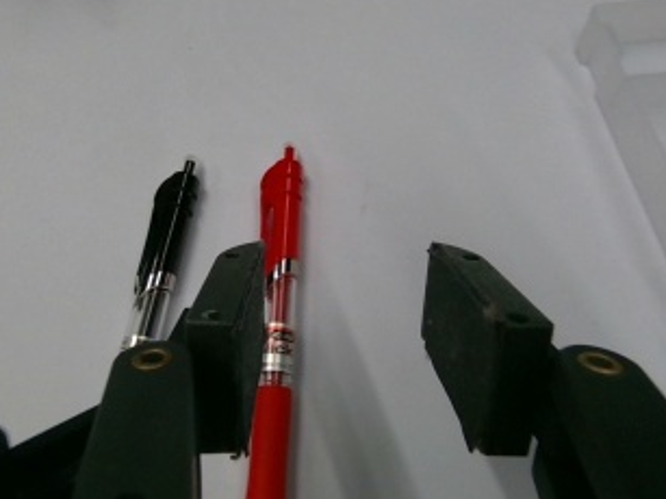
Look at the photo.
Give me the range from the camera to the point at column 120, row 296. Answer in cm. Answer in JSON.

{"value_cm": 16.7}

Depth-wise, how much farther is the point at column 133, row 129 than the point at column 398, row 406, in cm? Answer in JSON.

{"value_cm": 6.0}

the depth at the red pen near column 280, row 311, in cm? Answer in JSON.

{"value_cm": 15.3}

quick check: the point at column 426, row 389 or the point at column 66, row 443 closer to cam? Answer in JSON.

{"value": "point at column 66, row 443"}

